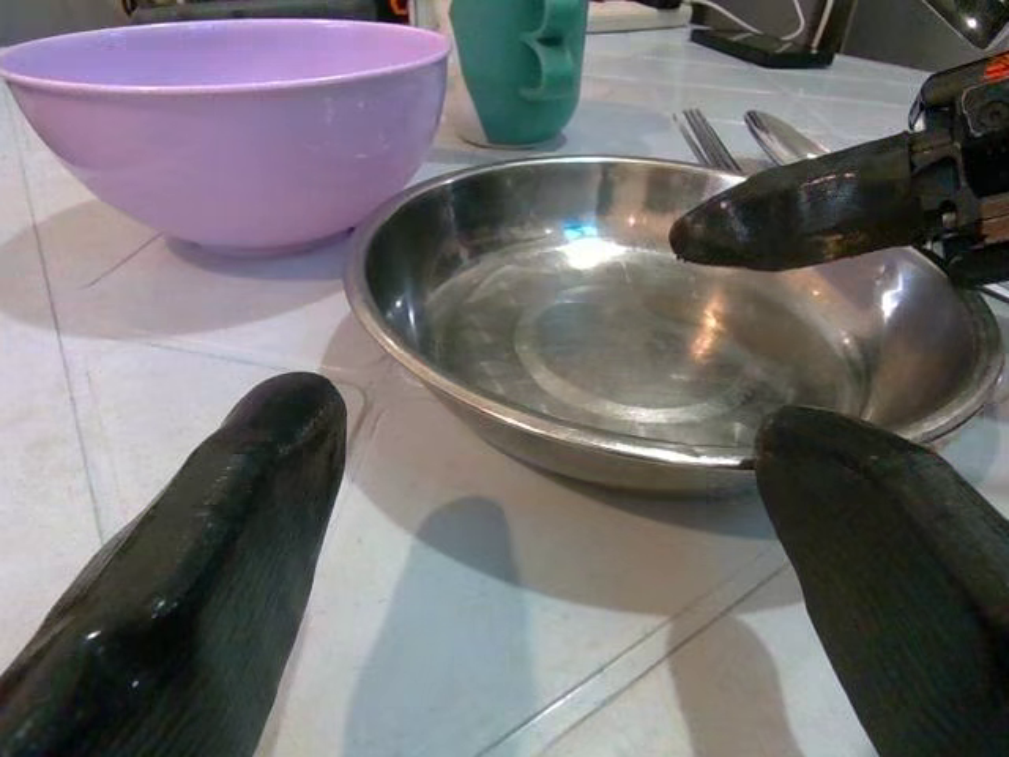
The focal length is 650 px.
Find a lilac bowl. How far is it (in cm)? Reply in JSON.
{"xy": [246, 134], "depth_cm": 17.0}
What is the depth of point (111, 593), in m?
0.056
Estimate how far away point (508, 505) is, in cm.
13.8
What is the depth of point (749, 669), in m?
0.108
